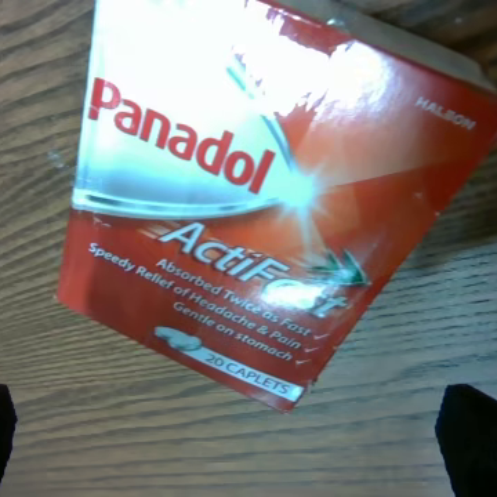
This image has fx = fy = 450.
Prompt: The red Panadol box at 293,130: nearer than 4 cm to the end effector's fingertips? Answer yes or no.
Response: No

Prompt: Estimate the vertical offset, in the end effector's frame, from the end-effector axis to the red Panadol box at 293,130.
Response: Up 5.7 cm

